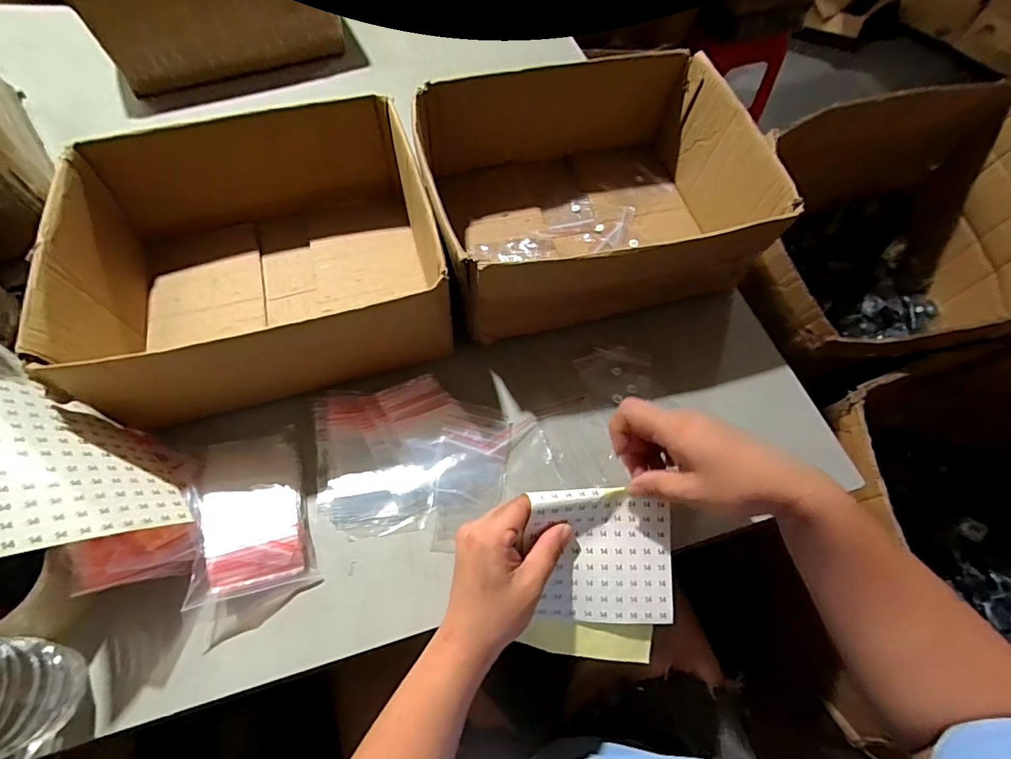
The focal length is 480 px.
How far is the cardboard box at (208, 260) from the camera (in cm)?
46.7
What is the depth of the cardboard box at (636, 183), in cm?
52.3
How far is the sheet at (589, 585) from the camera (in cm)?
37.7
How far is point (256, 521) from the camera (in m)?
0.389
